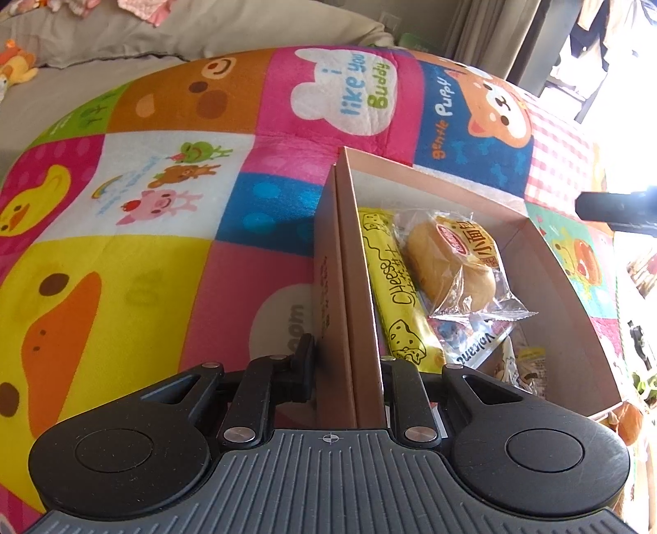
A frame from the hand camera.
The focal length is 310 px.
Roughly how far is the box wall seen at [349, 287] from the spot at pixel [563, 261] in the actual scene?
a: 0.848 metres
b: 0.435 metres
b
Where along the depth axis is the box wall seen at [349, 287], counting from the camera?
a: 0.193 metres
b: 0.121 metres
b
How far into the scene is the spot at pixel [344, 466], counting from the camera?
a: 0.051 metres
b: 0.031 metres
a
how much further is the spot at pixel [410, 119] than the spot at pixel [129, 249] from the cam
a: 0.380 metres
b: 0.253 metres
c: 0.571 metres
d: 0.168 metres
d
